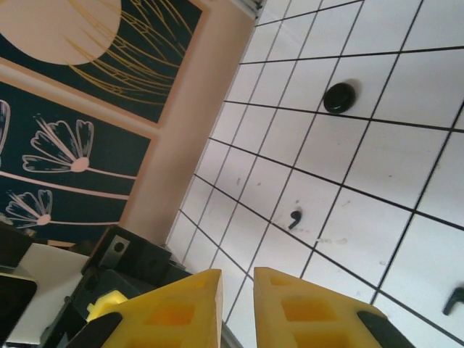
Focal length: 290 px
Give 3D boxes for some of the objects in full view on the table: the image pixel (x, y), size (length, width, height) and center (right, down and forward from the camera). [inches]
black plastic part: [341, 97]; [1.7, 1.7, 0.7]; [6.5, -4.5, 17.3] in

